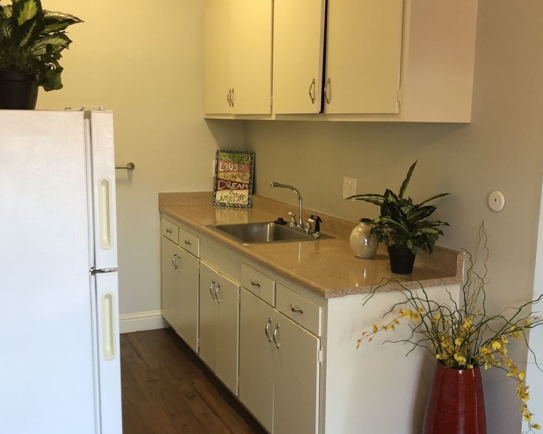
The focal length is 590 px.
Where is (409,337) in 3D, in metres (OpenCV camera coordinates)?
(0.52, 0.46, 2.22)

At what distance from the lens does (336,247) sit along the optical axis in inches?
109

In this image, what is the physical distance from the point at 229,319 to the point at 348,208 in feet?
2.72

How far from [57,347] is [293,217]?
178cm

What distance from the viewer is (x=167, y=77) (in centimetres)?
395

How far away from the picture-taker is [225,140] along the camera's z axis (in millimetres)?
4192

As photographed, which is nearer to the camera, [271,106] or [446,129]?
[446,129]

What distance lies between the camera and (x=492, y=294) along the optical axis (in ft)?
7.03

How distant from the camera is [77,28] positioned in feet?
12.1

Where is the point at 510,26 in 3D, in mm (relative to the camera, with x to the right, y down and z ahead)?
(819, -654, 2007)

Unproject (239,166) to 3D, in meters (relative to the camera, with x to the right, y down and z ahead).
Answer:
(-0.23, -0.35, 4.09)

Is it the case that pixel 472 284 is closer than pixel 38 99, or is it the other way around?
pixel 472 284

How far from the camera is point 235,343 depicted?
2.86 meters

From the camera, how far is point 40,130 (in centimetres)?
162

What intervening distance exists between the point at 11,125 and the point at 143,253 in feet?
8.24

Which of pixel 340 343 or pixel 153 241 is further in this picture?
pixel 153 241

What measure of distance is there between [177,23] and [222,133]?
79 centimetres

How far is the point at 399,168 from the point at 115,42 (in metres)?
2.15

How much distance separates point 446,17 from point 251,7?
53.3 inches

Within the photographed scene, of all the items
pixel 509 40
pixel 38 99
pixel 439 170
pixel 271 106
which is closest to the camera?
pixel 509 40

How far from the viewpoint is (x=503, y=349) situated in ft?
6.44

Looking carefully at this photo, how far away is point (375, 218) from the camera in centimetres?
278

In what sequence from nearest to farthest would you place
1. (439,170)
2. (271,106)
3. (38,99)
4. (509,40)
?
(509,40), (439,170), (271,106), (38,99)
